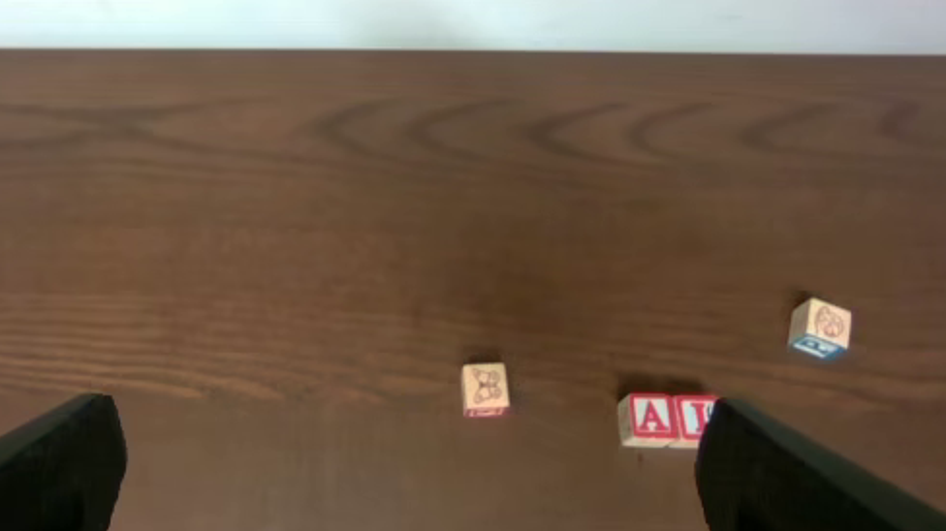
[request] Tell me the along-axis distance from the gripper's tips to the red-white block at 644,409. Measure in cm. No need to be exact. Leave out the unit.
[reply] 25
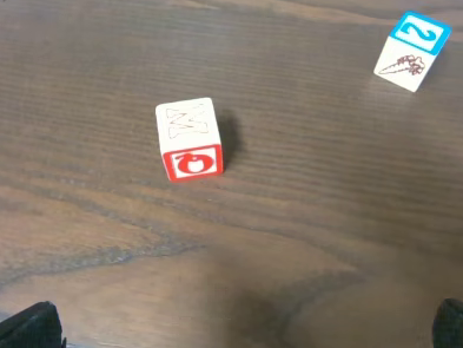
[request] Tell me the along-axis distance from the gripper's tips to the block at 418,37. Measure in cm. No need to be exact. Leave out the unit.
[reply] 17
